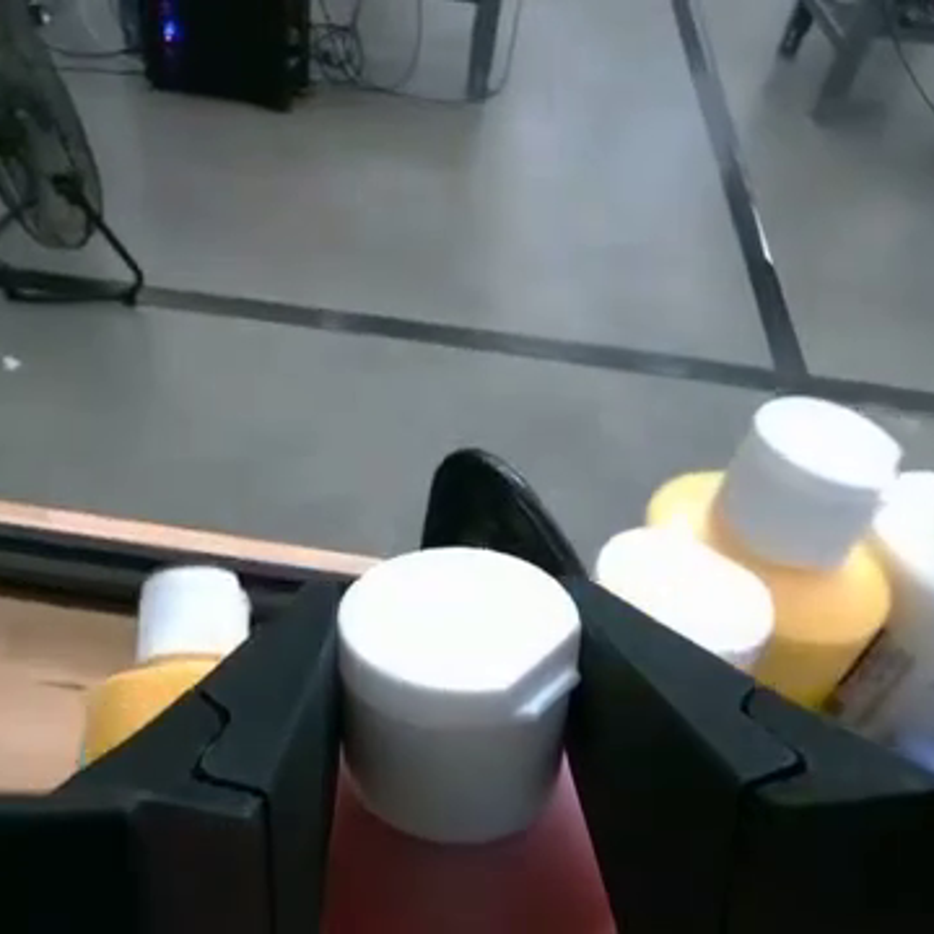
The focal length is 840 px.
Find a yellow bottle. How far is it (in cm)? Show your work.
Location: (195, 605)
Opposite edges: (86, 713), (232, 576)
Size in pixels = √((232 - 86)² + (713 - 576)²) = 200 px
Real size ≈ 4.6 cm
Distance = focal length × real size / size in pixels = 840 × 4.6 / 200 = 19.3 cm
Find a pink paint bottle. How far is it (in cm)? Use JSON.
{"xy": [460, 857], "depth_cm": 9.1}
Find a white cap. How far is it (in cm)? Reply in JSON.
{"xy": [662, 572], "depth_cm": 16.2}
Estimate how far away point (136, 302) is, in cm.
184.1
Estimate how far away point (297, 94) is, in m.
2.619
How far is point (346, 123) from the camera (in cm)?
251.3
